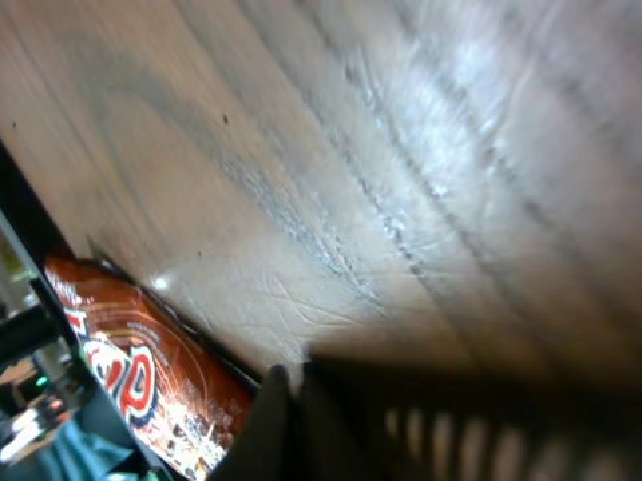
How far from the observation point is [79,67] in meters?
0.11

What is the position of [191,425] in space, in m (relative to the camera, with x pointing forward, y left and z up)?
(0.121, 0.037, -0.053)

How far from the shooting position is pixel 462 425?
0.07 meters

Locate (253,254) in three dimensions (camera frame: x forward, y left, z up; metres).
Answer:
(0.086, 0.014, -0.003)

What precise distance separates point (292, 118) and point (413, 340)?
0.120 feet

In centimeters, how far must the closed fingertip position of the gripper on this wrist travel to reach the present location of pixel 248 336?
2.0

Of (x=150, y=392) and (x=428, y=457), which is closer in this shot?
(x=428, y=457)

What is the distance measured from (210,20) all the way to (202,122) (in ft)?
0.06

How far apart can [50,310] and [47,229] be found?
4.7 cm

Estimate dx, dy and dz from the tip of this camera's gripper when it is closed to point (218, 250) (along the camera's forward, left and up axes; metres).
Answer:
(0.002, 0.017, 0.032)

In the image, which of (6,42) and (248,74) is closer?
(248,74)

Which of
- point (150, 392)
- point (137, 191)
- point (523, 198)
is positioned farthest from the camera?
point (150, 392)

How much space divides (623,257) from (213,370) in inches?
4.33

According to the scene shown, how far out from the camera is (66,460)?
1.18 meters

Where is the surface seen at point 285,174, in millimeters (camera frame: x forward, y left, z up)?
(68, 6, 10)

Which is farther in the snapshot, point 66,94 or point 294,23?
point 66,94

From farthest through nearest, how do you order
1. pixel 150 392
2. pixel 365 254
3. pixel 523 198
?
pixel 150 392, pixel 365 254, pixel 523 198

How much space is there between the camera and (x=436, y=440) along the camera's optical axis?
0.07 metres

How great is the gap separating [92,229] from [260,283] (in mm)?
118

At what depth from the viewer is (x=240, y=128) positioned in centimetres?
7.1

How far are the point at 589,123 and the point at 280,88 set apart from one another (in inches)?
1.51

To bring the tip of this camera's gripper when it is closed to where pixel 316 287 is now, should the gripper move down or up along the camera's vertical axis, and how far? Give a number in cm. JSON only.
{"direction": "up", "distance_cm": 2.6}

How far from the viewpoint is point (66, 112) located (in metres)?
0.13

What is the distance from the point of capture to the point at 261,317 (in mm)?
97

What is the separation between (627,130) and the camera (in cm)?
3.5

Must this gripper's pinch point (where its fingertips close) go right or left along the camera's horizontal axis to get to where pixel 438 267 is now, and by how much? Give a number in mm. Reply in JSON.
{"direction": "right", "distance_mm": 21}

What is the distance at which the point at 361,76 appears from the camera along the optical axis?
0.165 ft
